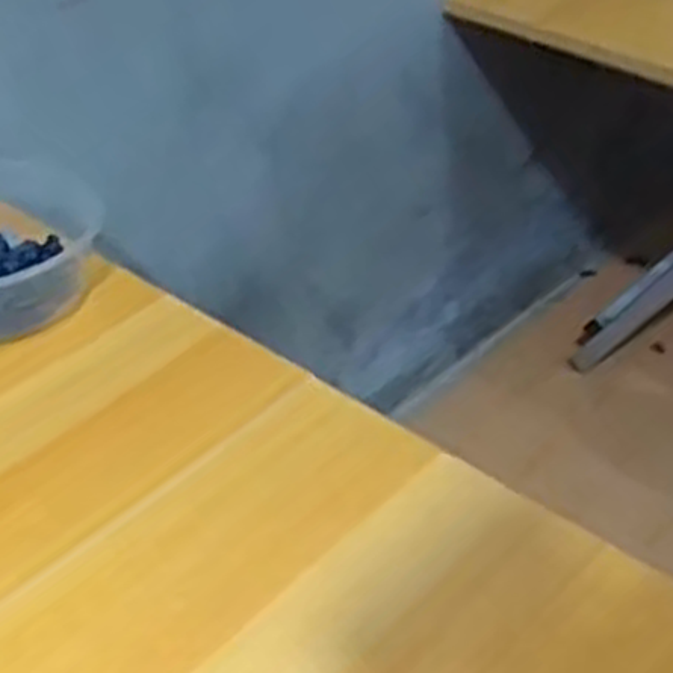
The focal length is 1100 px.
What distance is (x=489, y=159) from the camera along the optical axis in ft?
4.26

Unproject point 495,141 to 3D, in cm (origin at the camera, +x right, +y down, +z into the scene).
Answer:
(18.7, -22.9, 129.8)

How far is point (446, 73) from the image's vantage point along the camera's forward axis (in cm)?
113.2

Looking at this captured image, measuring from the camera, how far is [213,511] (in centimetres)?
51.6

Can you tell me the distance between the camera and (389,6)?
1.01 meters

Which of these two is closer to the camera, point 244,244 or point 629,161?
point 244,244

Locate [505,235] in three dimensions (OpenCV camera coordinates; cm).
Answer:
(21.6, -12.9, 140.0)

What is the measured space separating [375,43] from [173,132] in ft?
0.80

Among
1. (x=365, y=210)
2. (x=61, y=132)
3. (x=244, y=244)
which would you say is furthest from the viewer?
(x=365, y=210)

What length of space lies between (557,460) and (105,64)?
0.74 metres

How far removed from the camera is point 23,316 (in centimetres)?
67.0

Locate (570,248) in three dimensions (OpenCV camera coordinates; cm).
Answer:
(33.1, -12.3, 154.1)

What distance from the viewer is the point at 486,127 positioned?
1.27 m

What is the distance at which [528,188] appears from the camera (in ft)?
4.67

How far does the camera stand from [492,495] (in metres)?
0.55

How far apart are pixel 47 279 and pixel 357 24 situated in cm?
43.7

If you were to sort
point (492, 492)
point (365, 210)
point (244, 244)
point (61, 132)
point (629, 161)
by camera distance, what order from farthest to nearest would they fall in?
point (629, 161), point (365, 210), point (244, 244), point (61, 132), point (492, 492)

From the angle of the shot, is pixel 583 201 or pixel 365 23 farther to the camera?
pixel 583 201

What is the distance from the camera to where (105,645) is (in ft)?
1.58

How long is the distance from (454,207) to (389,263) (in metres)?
0.14

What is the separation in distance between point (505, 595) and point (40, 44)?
1.633 feet

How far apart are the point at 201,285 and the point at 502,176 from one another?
0.53 metres

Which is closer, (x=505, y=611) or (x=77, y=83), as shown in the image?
(x=505, y=611)
